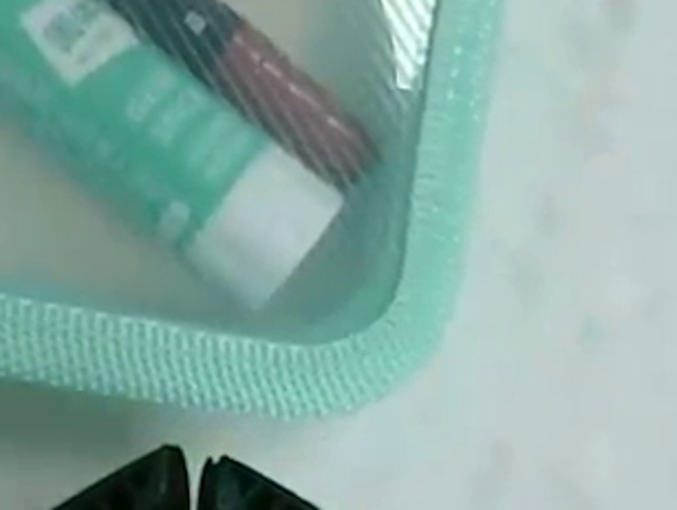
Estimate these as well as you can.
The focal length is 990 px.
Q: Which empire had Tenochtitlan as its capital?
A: The Aztec Empire
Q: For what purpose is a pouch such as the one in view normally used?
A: It is normally used to store and carry small personal items.
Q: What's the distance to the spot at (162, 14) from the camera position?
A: Somewhere near 0.167 m.
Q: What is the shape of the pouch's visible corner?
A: Rounded
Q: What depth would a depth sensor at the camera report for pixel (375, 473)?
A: Somewhere near 0.174 m.
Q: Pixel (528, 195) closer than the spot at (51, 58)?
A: no
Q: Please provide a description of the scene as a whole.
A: A teal pouch with a see-through panel and a textured border rests on a pale surface. Inside it are a green container with a white end and a slim dark and reddish item. The black tips of a gripper are visible at the bottom edge.
